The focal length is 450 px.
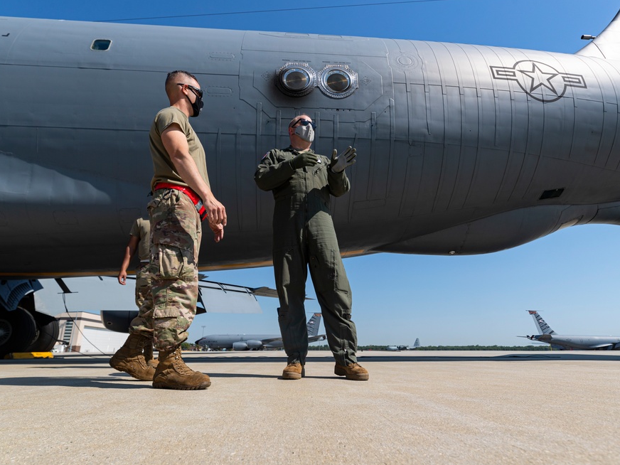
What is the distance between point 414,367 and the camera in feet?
13.7

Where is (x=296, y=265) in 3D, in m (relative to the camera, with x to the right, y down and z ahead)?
(-0.09, 0.22, 3.04)

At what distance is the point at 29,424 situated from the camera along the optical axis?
118 cm

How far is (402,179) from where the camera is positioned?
5701 millimetres

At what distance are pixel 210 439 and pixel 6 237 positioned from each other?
5770 millimetres

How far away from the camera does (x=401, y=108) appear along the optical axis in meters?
5.66

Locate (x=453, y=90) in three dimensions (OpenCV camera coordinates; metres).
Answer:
(1.86, -1.83, 5.79)

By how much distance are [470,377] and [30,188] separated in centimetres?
518

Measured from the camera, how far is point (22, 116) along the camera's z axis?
5311 millimetres

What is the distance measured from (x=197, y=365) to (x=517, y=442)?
4.49 metres

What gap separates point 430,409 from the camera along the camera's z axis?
4.76 feet

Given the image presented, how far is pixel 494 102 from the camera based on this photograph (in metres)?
5.79

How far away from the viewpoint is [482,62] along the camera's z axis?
6.09m

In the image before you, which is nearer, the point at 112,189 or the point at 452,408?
the point at 452,408

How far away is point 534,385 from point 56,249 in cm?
570

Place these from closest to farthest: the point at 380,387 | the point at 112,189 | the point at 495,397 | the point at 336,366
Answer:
the point at 495,397 → the point at 380,387 → the point at 336,366 → the point at 112,189

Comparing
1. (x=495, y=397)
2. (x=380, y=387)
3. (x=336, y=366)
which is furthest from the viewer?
(x=336, y=366)

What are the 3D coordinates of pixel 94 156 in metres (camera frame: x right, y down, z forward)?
(-2.54, -0.90, 5.37)

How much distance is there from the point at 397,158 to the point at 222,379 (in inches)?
149

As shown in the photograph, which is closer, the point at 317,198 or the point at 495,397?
the point at 495,397

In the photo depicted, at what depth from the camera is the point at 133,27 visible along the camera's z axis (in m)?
6.05

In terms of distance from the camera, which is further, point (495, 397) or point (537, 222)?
point (537, 222)

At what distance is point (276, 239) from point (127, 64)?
3.79 metres
